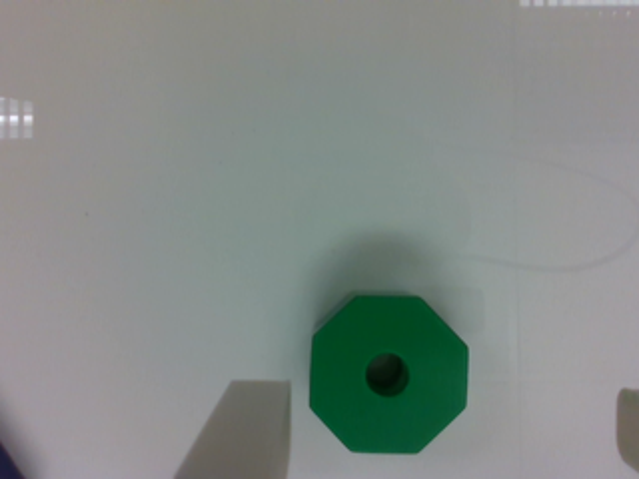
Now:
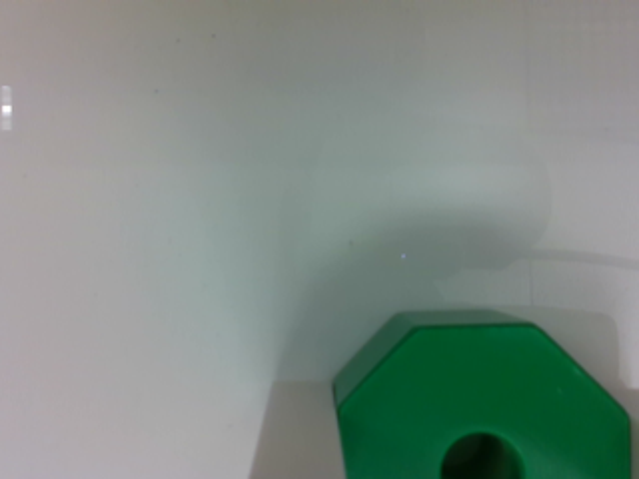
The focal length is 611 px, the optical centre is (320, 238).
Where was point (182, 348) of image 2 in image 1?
[231, 313]
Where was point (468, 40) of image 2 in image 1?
[396, 137]
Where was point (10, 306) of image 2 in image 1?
[133, 288]
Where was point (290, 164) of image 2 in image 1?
[294, 207]
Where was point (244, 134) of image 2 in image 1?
[267, 190]
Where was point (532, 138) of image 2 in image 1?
[433, 194]
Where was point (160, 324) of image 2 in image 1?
[219, 299]
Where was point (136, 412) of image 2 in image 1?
[205, 349]
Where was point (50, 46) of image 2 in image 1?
[156, 139]
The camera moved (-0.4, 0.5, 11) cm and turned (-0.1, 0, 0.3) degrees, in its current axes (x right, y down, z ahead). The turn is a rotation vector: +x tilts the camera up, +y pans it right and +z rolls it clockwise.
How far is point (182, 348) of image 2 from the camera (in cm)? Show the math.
Match in image 1: (231, 313)
Lens distortion: small
Without the rotation = (231, 313) rotated by (0.1, 0, -0.3) degrees = (231, 312)
Shift in x = 231 - 182 = 49 px
Pixels from centre = 231 - 320 = -89 px
Depth = (focal length × move right - pixels from centre × move ahead) / shift = (611 × (-0.4) - (-89) × 11) / 49 = (-244.4 - (-979)) / 49 = 734.6 / 49 = 15.0 cm
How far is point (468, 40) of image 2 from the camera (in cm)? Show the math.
Match in image 1: (396, 137)
Lens distortion: small
Without the rotation = (396, 137) rotated by (0.1, 0, -0.3) degrees = (395, 136)
Shift in y = 136 - 40 = 96 px
Pixels from centre = 136 - 238 = -102 px
Depth = (focal length × move down - pixels from centre × move ahead) / shift = (611 × 0.5 - (-102) × 11) / 96 = (305.5 - (-1122)) / 96 = 1427.5 / 96 = 14.9 cm
